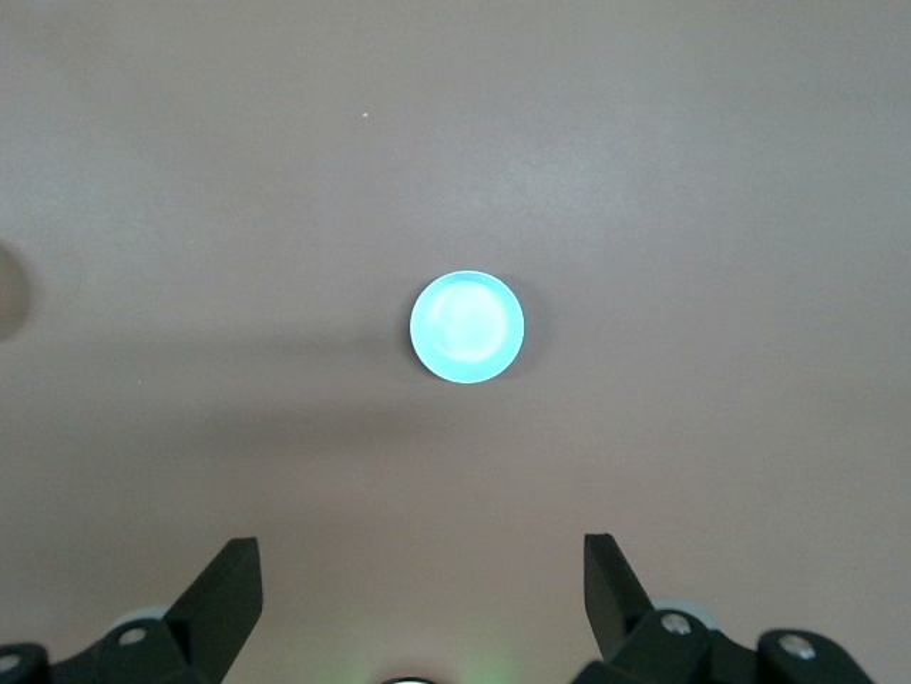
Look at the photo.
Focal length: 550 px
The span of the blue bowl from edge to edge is 4.7 in.
